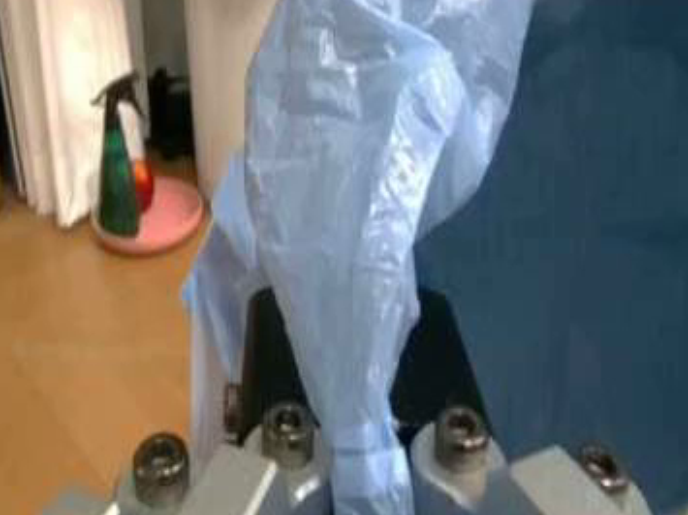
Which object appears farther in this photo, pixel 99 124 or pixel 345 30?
pixel 99 124

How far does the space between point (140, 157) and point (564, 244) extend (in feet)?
3.582

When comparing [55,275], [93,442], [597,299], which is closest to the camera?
[597,299]

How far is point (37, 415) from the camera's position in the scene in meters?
0.799

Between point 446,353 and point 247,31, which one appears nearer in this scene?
point 446,353

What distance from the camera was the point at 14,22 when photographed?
1052 mm

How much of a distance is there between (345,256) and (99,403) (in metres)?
0.818

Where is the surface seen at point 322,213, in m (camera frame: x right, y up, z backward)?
(-0.003, 0.005, -0.094)

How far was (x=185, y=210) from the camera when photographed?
118.1 cm

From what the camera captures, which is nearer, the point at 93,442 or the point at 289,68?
the point at 289,68

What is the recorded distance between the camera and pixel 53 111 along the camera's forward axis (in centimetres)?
107.9

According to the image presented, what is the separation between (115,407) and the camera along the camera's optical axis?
0.816 m

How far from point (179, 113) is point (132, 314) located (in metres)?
0.588

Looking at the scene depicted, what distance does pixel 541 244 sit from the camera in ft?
0.739

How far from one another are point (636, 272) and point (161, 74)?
4.697 ft

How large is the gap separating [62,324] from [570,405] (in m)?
0.876

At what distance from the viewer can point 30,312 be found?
957mm

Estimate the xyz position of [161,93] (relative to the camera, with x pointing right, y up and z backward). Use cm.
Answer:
(-44.3, 29.7, -148.1)

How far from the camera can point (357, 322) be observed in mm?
90

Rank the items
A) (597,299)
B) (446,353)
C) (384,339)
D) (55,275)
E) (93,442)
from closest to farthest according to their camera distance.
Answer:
(384,339) → (446,353) → (597,299) → (93,442) → (55,275)

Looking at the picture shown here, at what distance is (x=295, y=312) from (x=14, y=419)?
831 mm

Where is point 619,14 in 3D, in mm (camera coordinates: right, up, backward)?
(78, 52, -187)

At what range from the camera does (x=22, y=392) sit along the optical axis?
0.826 meters
